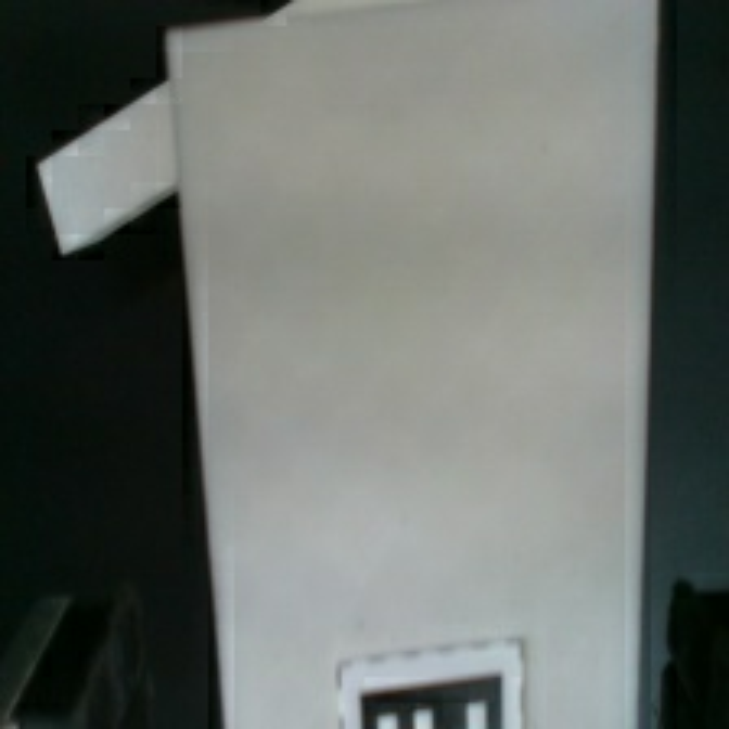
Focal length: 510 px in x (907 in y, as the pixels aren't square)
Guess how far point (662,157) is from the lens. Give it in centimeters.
22.3 cm.
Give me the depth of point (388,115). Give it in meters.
0.209 m.
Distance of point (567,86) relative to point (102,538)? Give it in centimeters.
23.7 cm.
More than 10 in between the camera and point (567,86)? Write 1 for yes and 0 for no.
0
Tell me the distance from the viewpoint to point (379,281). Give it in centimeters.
15.6 cm.
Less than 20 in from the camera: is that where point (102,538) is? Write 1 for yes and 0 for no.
1
